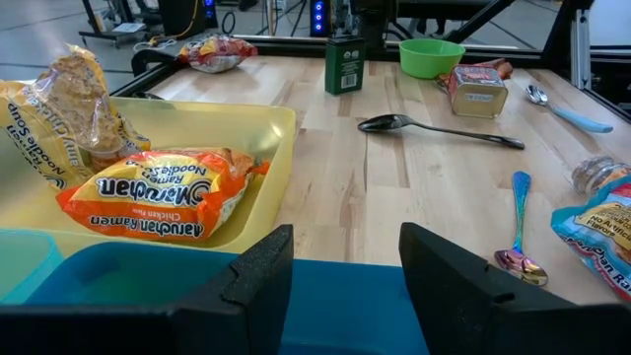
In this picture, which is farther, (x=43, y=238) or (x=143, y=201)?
(x=143, y=201)

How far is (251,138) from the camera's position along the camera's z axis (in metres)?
0.343

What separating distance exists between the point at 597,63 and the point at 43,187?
3.048 ft

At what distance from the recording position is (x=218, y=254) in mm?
164

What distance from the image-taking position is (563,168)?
0.356 m

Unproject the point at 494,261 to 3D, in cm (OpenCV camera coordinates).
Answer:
(13.8, 6.3, 24.8)

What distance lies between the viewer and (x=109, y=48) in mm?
4149

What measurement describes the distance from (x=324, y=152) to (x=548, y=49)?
0.578m

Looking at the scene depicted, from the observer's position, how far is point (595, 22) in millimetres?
652

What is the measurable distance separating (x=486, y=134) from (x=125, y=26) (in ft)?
17.926

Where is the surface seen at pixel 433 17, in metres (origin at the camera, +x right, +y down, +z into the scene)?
(0.406, -0.578, 1.120)

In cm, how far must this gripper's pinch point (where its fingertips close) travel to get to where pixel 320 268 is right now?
5.9

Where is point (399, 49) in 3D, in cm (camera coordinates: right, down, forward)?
(15.8, -25.4, 61.7)

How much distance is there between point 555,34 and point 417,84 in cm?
31.7

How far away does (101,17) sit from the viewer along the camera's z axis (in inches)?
179.83

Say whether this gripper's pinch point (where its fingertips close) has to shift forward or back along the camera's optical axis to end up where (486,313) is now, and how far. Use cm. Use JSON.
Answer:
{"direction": "back", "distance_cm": 4.9}

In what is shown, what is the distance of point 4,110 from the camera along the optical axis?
0.905 ft

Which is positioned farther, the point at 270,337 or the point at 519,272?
the point at 519,272

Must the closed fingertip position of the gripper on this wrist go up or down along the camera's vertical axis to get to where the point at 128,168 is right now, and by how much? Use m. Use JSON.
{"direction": "up", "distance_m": 0.029}

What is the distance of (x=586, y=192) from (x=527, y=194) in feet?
0.166

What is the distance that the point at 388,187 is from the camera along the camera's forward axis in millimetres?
325

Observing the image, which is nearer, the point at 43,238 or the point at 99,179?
the point at 43,238

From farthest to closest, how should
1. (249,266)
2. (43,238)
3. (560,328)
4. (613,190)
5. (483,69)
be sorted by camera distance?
(483,69), (613,190), (43,238), (249,266), (560,328)

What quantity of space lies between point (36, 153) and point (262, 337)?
32.7 centimetres

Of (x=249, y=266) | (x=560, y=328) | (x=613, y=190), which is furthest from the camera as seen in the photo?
(x=613, y=190)

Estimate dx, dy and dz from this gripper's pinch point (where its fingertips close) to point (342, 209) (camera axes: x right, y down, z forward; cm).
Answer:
(1.2, 0.8, 18.9)

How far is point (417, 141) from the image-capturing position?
404 millimetres
